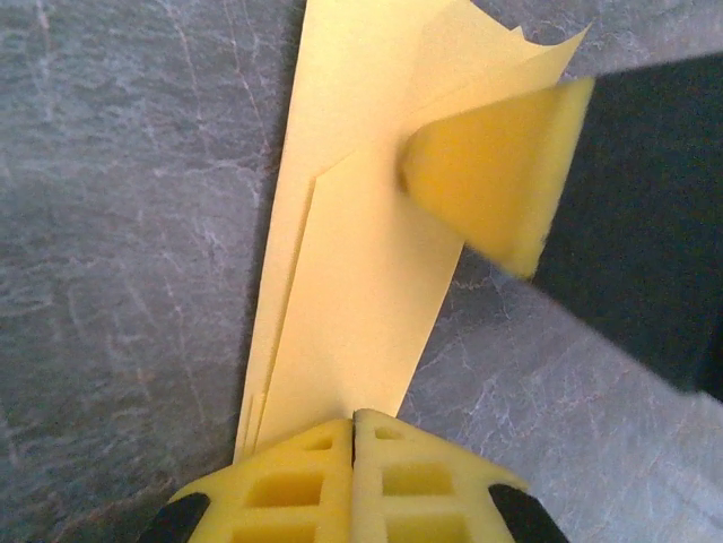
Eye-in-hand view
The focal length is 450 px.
Input: In the actual world, the table near (112, 226) is how far from the paper plane near (362, 304)?
Output: 5 centimetres.
Input: Does the paper plane near (362, 304) appear closer to the camera than the table near (112, 226) in this picture? Return a boolean.
Output: False
Input: Find the depth of point (17, 195).
Output: 6 centimetres.
Input: How far is point (223, 263) from me, looking through this camera?
Output: 8 centimetres.
Input: How much distance lies between point (564, 213) and point (286, 196), point to point?
Output: 5 centimetres.
Input: Find the depth of point (564, 213).
Output: 7 centimetres.
Input: Tell me the distance from the viewpoint to point (129, 221).
Output: 7 centimetres.
